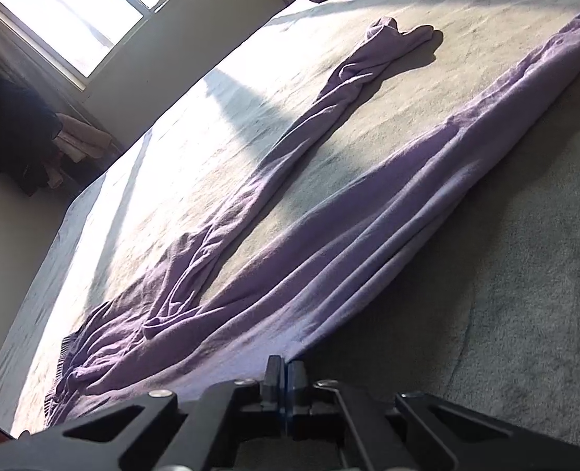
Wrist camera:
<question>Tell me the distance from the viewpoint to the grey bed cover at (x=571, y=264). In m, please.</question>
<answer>0.124</answer>
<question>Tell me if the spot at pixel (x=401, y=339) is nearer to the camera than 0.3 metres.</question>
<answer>yes</answer>
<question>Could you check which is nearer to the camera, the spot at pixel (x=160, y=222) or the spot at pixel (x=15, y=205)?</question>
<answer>spot at pixel (x=160, y=222)</answer>
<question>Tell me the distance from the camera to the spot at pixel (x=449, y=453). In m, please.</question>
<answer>0.058</answer>
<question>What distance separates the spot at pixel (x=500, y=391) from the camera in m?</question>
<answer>0.115</answer>
